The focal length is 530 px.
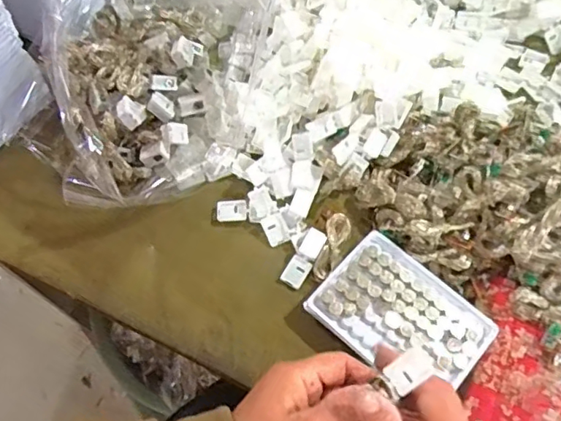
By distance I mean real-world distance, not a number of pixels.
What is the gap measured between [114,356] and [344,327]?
0.698m

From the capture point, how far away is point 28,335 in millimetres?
1103

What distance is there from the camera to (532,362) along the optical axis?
0.433 metres

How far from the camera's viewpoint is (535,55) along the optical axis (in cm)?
58.6

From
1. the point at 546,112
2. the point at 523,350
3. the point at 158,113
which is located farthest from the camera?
the point at 546,112

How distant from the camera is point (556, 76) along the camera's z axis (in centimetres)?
57.1

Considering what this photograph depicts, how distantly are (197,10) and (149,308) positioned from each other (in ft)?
1.007

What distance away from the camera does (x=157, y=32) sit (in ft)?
1.663

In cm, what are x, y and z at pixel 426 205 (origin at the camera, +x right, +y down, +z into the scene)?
(12.6, -0.4, 47.1)

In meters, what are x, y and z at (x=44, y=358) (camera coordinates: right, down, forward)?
(-0.499, 0.314, 1.094)

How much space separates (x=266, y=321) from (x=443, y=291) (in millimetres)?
151

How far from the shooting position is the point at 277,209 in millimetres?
489

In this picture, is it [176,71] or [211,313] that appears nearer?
[211,313]

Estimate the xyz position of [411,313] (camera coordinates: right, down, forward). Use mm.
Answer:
(106, 84, 438)

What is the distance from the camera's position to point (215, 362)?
438mm

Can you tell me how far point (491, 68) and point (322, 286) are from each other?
309mm

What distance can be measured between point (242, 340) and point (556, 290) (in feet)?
0.854

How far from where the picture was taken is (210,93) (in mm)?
506

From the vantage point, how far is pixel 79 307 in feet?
3.349

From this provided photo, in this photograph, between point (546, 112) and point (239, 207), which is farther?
point (546, 112)

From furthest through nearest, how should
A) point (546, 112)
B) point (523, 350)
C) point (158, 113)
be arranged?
point (546, 112), point (158, 113), point (523, 350)

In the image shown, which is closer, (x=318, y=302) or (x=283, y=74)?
(x=318, y=302)

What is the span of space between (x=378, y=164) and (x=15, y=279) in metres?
0.934
